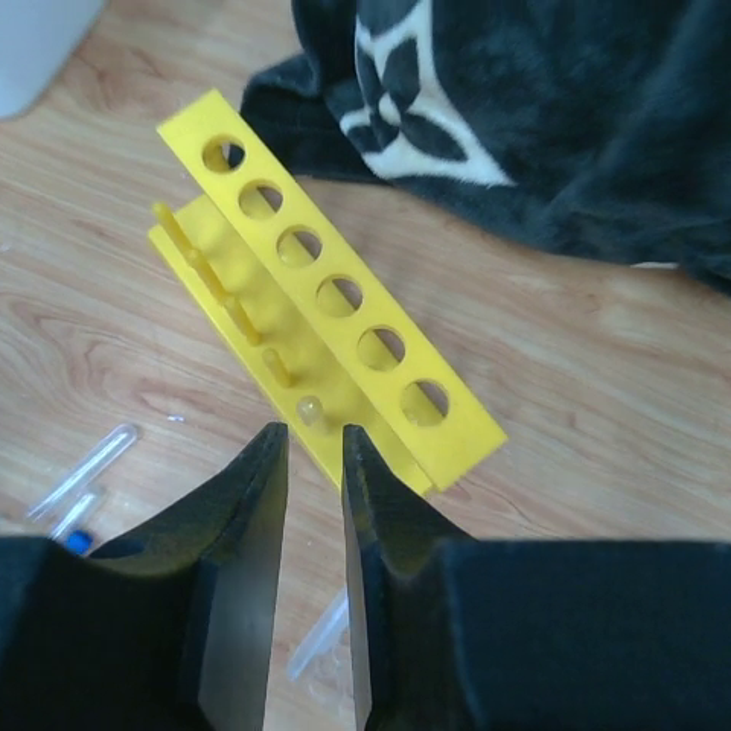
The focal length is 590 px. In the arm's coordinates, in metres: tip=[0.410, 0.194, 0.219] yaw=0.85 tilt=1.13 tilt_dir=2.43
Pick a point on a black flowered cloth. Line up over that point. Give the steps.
Black flowered cloth: at (588, 124)
Spot straight below the gripper: (331, 486)
Gap right in the picture ≈ 0.110 m
Gap up in the picture ≈ 0.143 m
Picture right, in the arm's axes = (cos(yaw), sin(yaw)) = (cos(0.85), sin(0.85)) = (0.660, 0.751)
Picture up, in the arm's axes = (-sin(yaw), cos(yaw)) = (-0.751, 0.660)
Move = gap right * picture right + gap up * picture up = 0.110 * (0.660, 0.751) + 0.143 * (-0.751, 0.660) = (-0.035, 0.177) m
Goal = tip + move = (0.410, 0.194) + (-0.035, 0.177) = (0.375, 0.371) m
Length of the move = sqrt((-0.035)^2 + 0.177^2) = 0.180 m
Lined up to begin with (within 0.02 m)? 0.180 >= 0.02, so no
